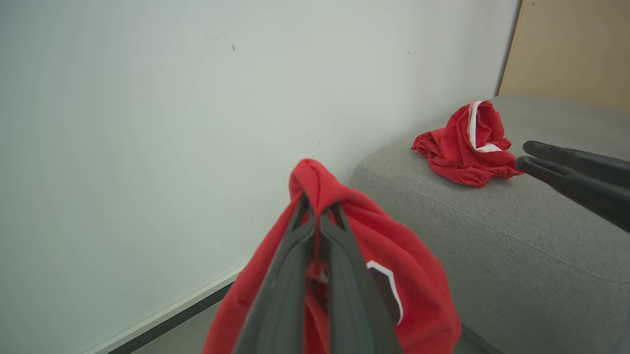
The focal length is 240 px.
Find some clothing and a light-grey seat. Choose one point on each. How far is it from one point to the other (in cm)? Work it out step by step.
Clothing: pixel (462, 148), depth ≈ 42.3 cm
Light-grey seat: pixel (532, 254), depth ≈ 34.4 cm
Gap across the image ≈ 18.5 cm
Depth gap = 42.3 − 34.4 = 7.9 cm
Distance = √(gap across the image² + depth gap²) = √(18.5² + 7.9²) = 20.1 cm
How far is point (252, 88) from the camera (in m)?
0.477
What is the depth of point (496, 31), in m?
1.003
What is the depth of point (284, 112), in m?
0.542
